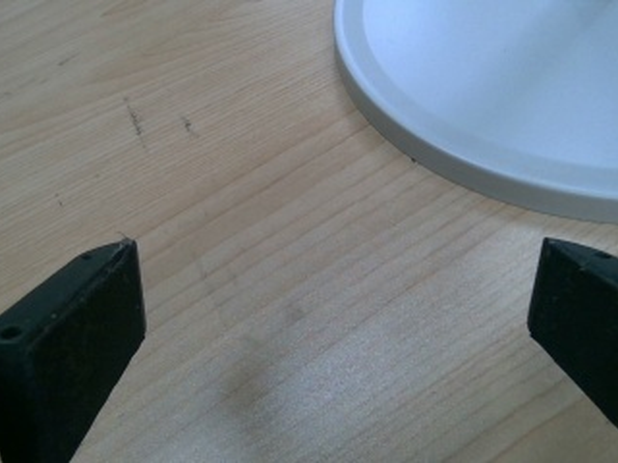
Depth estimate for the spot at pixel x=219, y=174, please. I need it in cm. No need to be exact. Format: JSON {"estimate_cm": 17}
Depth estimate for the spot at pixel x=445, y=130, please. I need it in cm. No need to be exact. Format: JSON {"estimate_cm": 15}
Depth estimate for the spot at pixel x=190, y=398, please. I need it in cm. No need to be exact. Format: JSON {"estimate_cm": 13}
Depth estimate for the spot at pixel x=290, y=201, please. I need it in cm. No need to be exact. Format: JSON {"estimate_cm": 16}
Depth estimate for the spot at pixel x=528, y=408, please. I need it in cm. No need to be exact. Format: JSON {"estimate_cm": 11}
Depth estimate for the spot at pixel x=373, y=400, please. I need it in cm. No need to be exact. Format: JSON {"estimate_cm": 12}
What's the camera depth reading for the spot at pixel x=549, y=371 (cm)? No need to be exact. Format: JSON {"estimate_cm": 12}
